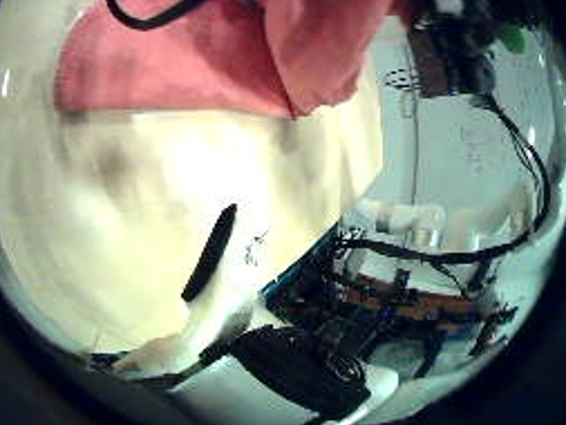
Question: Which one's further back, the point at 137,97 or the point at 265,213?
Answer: Looks like the point at 265,213.

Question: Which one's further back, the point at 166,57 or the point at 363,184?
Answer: Looks like the point at 363,184.

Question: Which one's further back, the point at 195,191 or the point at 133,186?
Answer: Looks like the point at 195,191.

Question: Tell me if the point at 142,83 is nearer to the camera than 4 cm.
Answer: no

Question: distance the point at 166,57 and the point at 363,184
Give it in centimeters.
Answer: Roughly 62.3 cm.

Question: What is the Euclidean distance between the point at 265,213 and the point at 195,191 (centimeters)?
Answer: approx 11.2 cm

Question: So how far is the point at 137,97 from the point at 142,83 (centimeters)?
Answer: That's roughly 1.2 cm.

